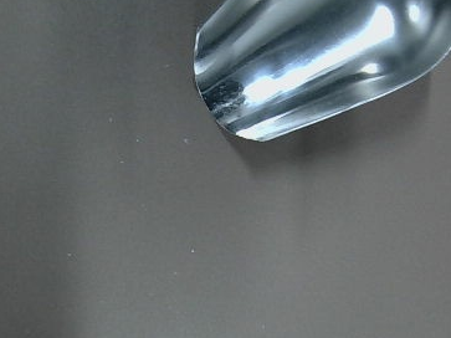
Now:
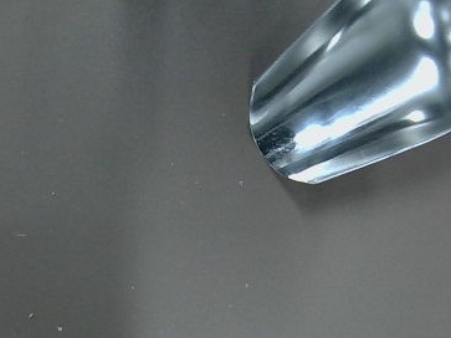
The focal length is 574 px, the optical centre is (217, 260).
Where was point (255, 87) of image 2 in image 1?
[199, 35]
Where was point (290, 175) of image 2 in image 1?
[238, 132]
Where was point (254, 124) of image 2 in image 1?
[198, 76]
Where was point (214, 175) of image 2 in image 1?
[157, 132]
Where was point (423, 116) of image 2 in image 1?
[378, 68]
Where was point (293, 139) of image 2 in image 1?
[242, 93]
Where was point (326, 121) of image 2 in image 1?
[276, 73]
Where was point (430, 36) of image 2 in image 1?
out of view
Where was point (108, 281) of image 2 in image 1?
[42, 247]
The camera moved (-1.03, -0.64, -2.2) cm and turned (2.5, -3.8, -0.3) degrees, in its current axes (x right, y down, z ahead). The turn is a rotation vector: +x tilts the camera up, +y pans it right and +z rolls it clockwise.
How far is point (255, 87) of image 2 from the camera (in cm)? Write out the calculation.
In image 1: (199, 35)
Lens distortion: small
Corrected for the turn = (199, 35) rotated by (-2.5, 3.8, 0.3) degrees = (238, 63)
Parallax in y = 63 - 87 = -24 px
Pixels from centre = 63 - 260 = -197 px
Depth = (focal length · move down - pixels from centre · move ahead) / parallax = (574 · (-0.64) - (-197) · (-2.2)) / (-24) = (-367.36 - 433.4) / (-24) = -800.76 / (-24) = 33.4 cm
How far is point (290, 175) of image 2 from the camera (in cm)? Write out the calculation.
In image 1: (238, 132)
Lens distortion: small
Corrected for the turn = (238, 132) rotated by (-2.5, 3.8, 0.3) degrees = (277, 158)
Parallax in y = 158 - 175 = -17 px
Pixels from centre = 158 - 260 = -102 px
Depth = (focal length · move down - pixels from centre · move ahead) / parallax = (574 · (-0.64) - (-102) · (-2.2)) / (-17) = (-367.36 - 224.4) / (-17) = -591.76 / (-17) = 34.8 cm
